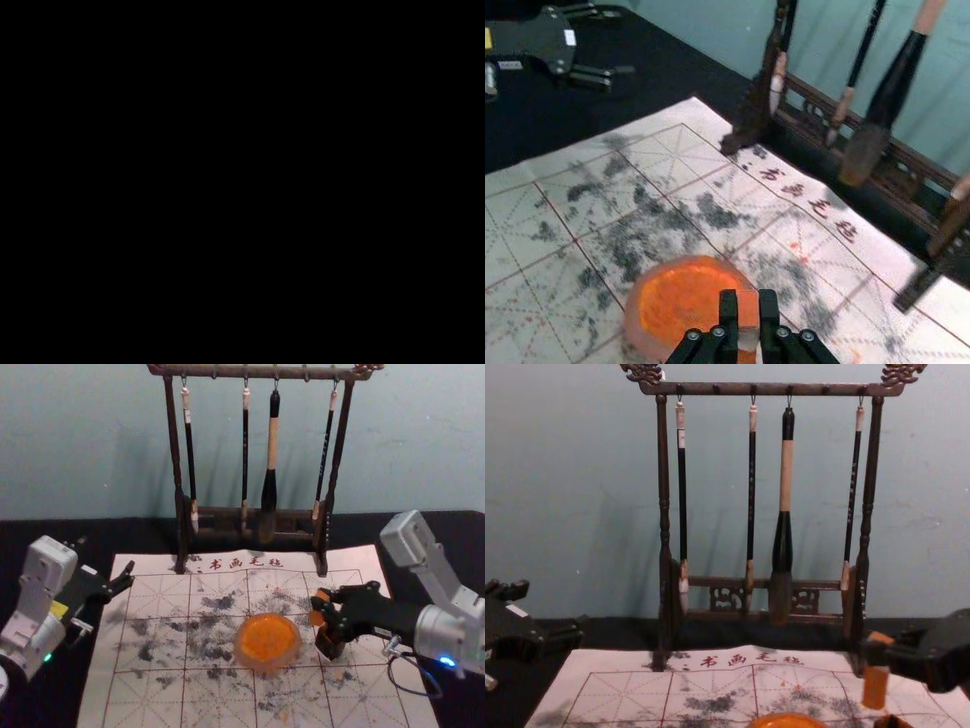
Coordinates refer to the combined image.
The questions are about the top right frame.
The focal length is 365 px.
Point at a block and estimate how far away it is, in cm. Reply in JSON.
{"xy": [748, 309], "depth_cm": 15.6}
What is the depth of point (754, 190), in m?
0.405
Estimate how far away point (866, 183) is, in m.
0.346
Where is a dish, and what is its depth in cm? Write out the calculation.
Pixel: (679, 298)
Endpoints: (625, 326), (749, 280)
Apparent size = sqrt((749 - 625)**2 + (326 - 280)**2) = 132 px
Actual size ~ 10.8 cm
Depth = focal length * actual size / apparent size = 365 * 10.8 / 132 = 29.9 cm
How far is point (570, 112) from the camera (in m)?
0.482
